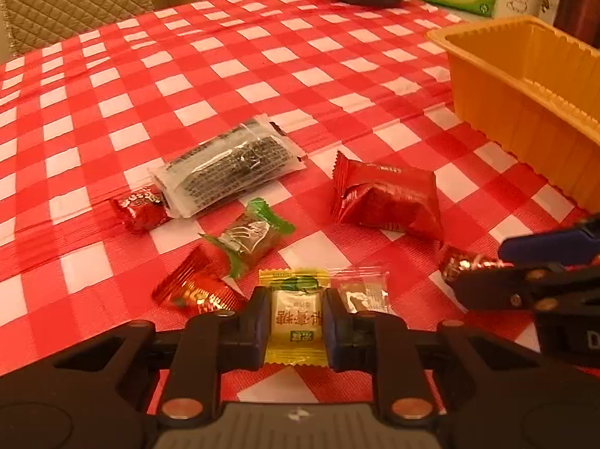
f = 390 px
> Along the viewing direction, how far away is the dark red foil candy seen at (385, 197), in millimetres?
193 millimetres from the camera.
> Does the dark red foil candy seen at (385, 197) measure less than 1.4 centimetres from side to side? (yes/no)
no
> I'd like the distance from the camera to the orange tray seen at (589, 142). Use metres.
Roughly 0.183 metres.
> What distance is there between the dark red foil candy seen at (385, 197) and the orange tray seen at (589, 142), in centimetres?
Around 13.4 centimetres, point to point.
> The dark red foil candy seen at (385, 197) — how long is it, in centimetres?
It comes to about 5.6 centimetres.
